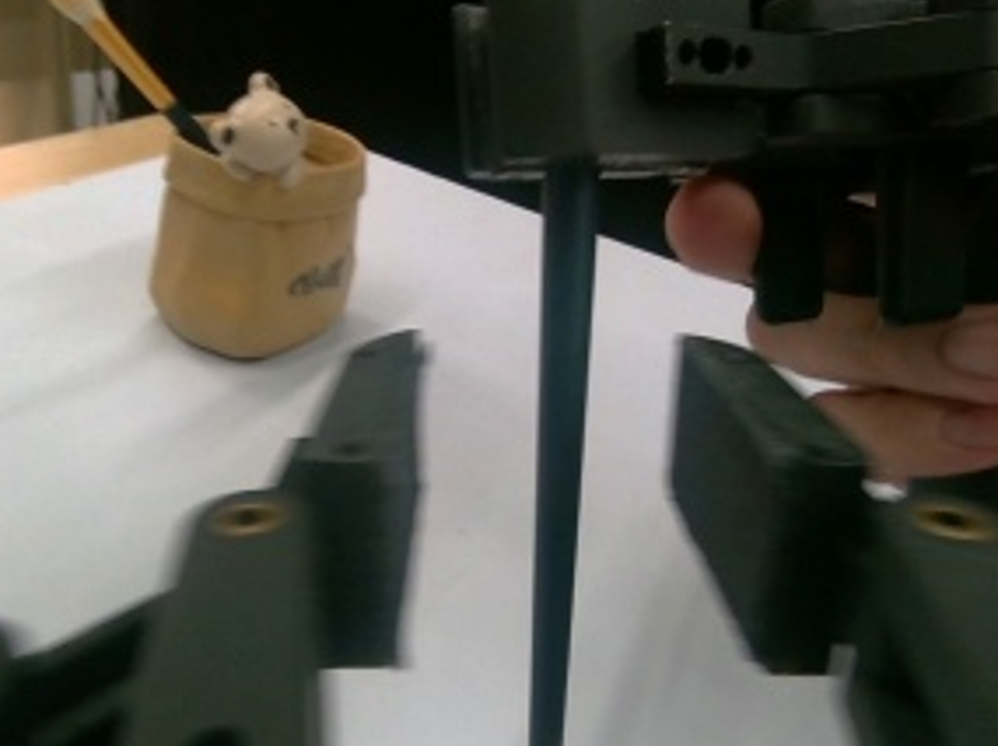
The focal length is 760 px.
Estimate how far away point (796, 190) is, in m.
0.150
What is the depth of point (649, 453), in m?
0.307
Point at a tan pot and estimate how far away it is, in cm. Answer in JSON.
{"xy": [253, 257], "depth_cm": 27.8}
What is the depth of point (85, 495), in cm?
22.8
